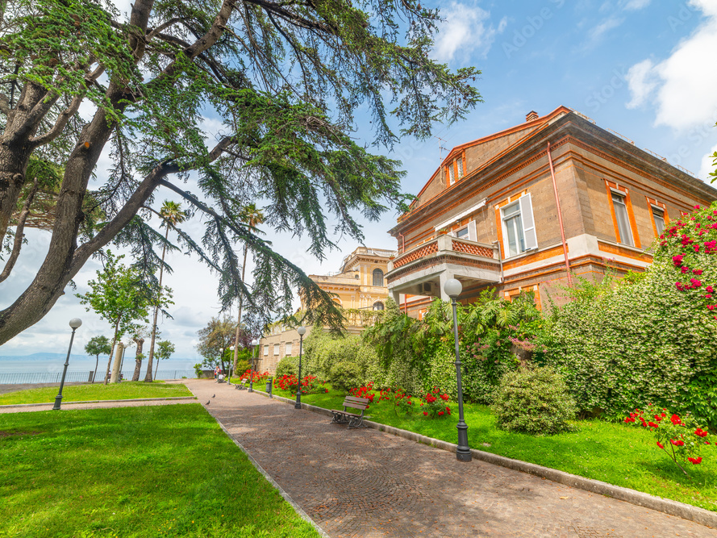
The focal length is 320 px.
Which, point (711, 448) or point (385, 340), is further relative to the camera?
point (385, 340)

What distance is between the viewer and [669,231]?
750 cm

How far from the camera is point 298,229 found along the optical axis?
26.4 ft

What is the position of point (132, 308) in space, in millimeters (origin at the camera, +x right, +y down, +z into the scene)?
(-16407, 2887, 23760)

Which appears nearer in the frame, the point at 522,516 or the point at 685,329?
the point at 522,516

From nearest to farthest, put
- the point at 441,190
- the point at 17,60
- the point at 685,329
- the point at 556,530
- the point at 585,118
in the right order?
the point at 556,530 < the point at 17,60 < the point at 685,329 < the point at 585,118 < the point at 441,190

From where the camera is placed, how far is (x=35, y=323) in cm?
666

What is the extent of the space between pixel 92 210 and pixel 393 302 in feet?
36.4

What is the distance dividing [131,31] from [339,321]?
706cm

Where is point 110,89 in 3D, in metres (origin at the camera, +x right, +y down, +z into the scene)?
(-5.08, -3.69, 6.71)

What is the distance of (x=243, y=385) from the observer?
2420 centimetres

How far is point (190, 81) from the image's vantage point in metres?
6.84

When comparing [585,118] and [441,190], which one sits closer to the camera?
[585,118]

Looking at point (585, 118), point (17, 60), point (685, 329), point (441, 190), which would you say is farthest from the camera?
point (441, 190)

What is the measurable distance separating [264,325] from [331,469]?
3833 millimetres

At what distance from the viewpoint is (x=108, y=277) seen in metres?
23.0

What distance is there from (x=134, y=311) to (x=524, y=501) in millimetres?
27750

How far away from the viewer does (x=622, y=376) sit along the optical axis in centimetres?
697

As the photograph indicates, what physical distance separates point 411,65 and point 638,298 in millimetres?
7166

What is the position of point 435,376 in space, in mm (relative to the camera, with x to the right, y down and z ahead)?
(2592, 3618, 10844)

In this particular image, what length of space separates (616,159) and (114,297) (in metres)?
30.7

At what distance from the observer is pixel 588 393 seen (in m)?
7.44

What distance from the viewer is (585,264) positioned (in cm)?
1092
